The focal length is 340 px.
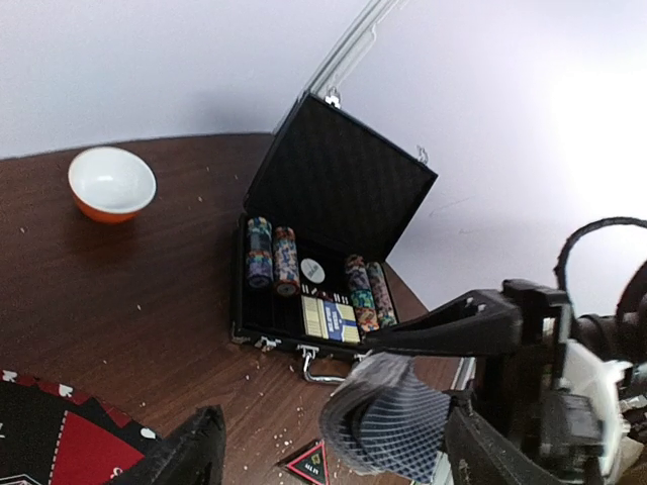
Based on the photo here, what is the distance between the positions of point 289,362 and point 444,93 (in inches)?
23.59

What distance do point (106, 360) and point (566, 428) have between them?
1.209 ft

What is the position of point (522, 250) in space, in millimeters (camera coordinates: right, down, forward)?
(395, -5, 638)

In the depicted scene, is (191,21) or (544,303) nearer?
(544,303)

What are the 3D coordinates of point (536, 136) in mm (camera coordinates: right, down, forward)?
(400, -228, 564)

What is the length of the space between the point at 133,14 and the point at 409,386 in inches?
20.18

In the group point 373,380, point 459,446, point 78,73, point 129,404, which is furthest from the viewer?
point 78,73

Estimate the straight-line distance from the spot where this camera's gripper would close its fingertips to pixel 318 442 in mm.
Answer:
331

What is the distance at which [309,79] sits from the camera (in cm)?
74.1

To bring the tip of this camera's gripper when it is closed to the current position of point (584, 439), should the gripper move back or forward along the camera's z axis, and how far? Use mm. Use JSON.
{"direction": "back", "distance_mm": 22}

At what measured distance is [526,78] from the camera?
1.767 ft

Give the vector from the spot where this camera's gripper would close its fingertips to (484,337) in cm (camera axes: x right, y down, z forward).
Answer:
(6.8, -1.3, 4.9)

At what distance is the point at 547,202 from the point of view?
23.04 inches

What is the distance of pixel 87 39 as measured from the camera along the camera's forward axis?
0.30m

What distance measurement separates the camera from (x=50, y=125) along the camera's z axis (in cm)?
34.1

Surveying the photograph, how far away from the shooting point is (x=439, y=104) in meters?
0.65

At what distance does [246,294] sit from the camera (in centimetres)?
43.7

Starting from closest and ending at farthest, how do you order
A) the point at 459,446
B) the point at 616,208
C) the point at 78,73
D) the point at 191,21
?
the point at 459,446, the point at 78,73, the point at 191,21, the point at 616,208

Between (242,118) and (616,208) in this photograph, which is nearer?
(616,208)

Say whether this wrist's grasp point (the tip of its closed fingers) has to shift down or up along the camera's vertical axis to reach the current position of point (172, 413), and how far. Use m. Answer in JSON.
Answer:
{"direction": "down", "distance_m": 0.112}

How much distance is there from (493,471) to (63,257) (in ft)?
1.41

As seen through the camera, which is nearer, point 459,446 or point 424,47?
point 459,446

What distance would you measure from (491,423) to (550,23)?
0.72m

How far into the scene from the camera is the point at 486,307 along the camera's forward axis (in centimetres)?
15.6

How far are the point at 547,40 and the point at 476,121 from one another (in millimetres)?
237

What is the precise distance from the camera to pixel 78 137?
399 millimetres

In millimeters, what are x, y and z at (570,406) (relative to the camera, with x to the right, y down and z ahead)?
(85, 55, 93)
